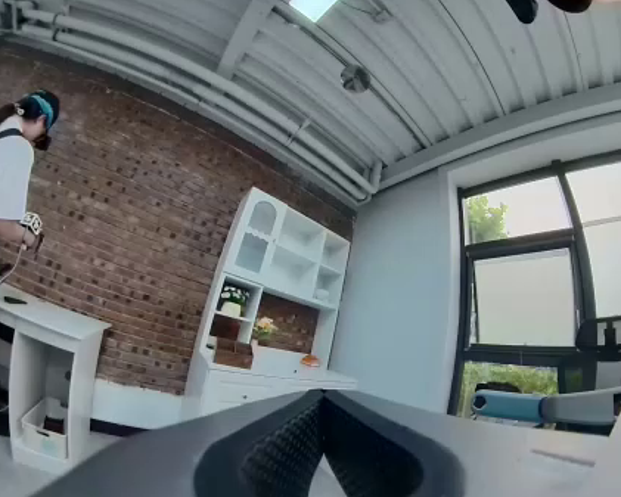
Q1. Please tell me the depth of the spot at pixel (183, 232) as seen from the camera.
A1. Depth: 153.9 cm.

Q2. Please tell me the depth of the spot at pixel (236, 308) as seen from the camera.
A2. Depth: 139.8 cm.

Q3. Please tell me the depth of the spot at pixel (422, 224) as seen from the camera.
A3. Depth: 191.2 cm.

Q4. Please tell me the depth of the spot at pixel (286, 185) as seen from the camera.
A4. Depth: 218.5 cm.

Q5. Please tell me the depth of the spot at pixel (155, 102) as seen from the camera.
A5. Depth: 153.8 cm.

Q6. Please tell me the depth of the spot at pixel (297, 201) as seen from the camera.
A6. Depth: 222.3 cm.

